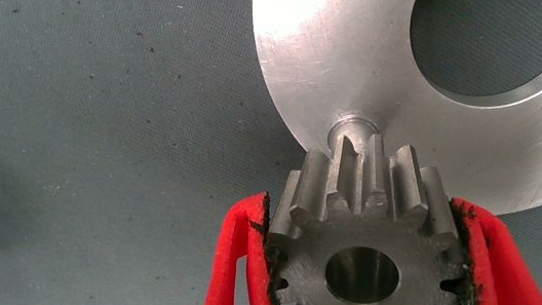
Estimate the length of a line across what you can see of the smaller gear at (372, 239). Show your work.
Physical span ≈ 3.5 cm
Opposite edges: (279, 252), (456, 229)
Span in the image = sqrt((456 - 279)^2 + (252 - 229)^2) = 178 px
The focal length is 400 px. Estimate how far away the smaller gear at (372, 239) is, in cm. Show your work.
Distance from the camera = focal length * physical span / span in the image = 400 * 3.5 / 178 = 7.9 cm
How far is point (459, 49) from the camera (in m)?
0.121
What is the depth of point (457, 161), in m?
0.132
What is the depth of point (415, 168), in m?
0.083
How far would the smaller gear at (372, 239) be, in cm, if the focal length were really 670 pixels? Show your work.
Distance from the camera = focal length * physical span / span in the image = 670 * 3.5 / 178 = 13.2 cm
